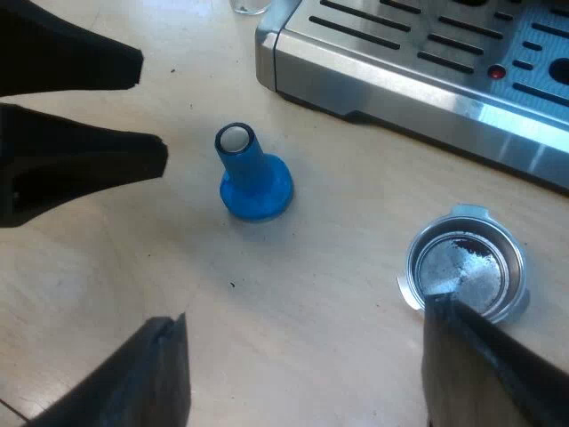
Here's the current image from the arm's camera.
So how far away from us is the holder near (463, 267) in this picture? about 29.8 cm
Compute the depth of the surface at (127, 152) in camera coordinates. about 24.7 cm
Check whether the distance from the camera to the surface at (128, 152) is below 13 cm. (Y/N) N
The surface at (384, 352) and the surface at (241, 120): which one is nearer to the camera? the surface at (384, 352)
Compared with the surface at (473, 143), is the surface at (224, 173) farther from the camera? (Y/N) Y
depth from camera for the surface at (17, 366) about 36.7 cm
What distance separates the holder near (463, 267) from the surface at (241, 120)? about 20.7 cm
